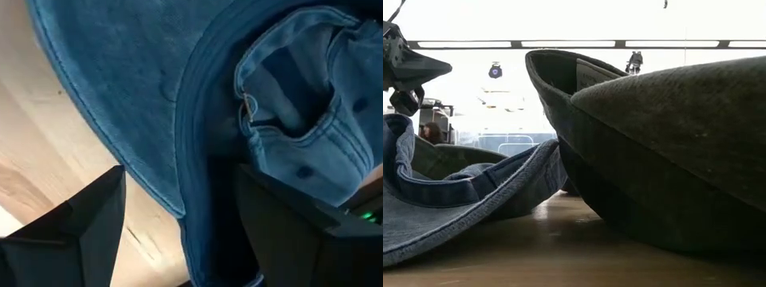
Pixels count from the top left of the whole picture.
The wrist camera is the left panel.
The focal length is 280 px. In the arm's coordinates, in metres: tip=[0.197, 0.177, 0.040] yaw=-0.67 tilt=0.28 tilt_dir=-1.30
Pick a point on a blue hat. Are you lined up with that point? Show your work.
Blue hat: at (229, 108)
Spot straight below the gripper: (168, 140)
Offset right in the picture ≈ 0.038 m
Offset up in the picture ≈ 0.007 m
Picture right, in the arm's axes = (cos(yaw), sin(yaw)) = (cos(-0.67), sin(-0.67)) = (0.784, -0.621)
Picture up, in the arm's axes = (-sin(yaw), cos(yaw)) = (0.621, 0.784)
Move = offset right · picture right + offset up · picture up = 0.038 · (0.784, -0.621) + 0.007 · (0.621, 0.784) = (0.034, -0.018) m
Goal = tip + move = (0.197, 0.177) + (0.034, -0.018) = (0.231, 0.159) m
Length of the move = √(0.034² + (-0.018)²) = 0.038 m
Lined up (within 0.02 m)? 0.038 ≥ 0.02, so no
